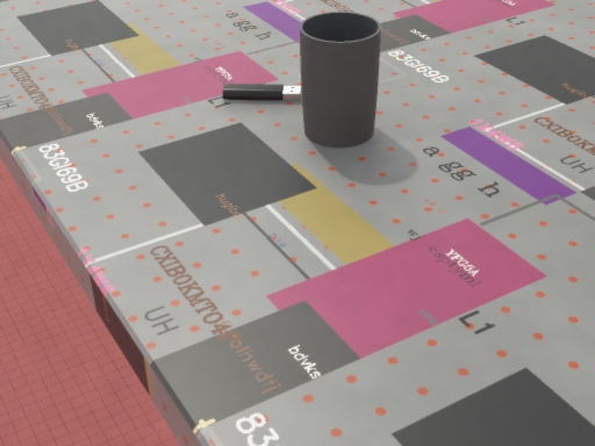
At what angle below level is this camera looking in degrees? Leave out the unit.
35
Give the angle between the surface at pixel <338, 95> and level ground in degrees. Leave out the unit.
88
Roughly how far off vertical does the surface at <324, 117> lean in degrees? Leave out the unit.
3
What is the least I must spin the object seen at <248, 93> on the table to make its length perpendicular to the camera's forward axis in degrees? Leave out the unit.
4
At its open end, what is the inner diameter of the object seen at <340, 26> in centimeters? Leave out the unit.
4.5
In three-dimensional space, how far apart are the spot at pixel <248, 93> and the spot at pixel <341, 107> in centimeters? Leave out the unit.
9.2
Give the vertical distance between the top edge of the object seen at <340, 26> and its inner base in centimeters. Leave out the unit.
6.2
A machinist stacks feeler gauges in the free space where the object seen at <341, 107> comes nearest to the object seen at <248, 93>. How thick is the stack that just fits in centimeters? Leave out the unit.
2.5
